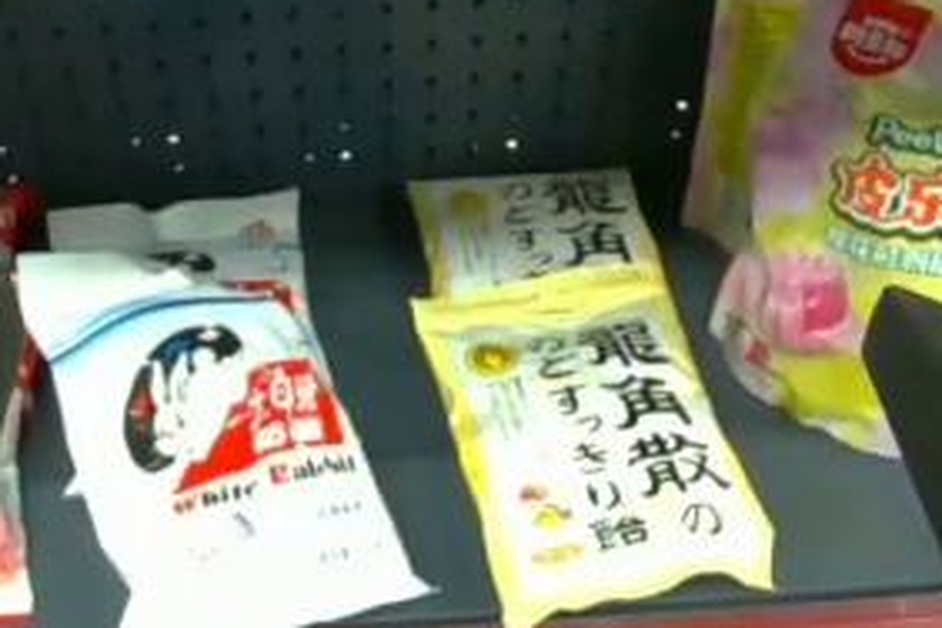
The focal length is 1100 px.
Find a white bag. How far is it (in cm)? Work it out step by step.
Location: (222, 432)
Edge pixels: (74, 472), (332, 390)
Span in the image = sqrt((332 - 74)^2 + (472 - 390)^2) = 271 px
Actual span: about 11.5 cm
Distance = focal length * actual span / span in the image = 1100 * 11.5 / 271 = 46.7 cm
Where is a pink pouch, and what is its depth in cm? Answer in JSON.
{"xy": [906, 115], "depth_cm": 44.2}
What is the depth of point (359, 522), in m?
0.453
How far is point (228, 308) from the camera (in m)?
0.482
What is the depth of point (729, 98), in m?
0.538
